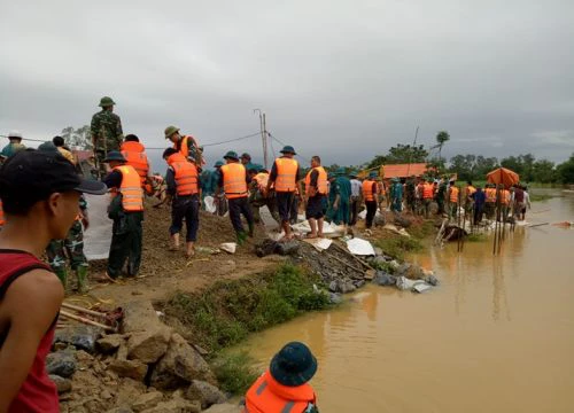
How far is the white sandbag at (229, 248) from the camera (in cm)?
815.6
